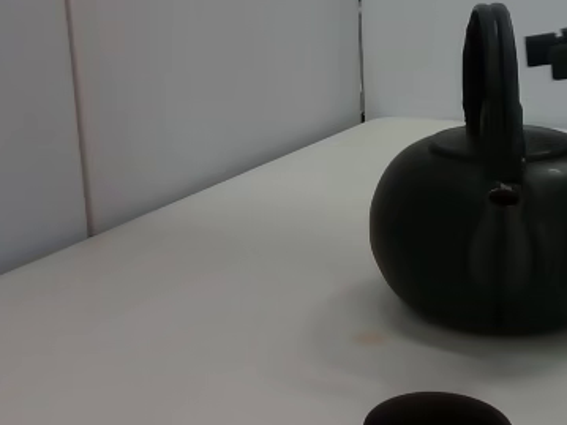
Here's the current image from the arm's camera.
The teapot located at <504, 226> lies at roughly 425 mm from the camera.
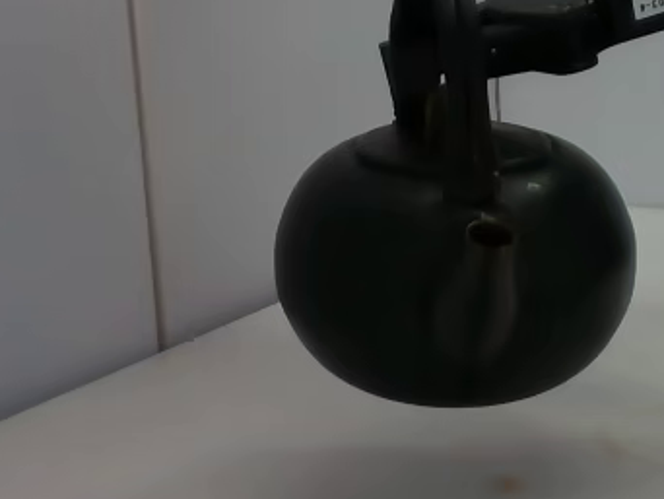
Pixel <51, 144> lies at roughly 583 mm from the camera.
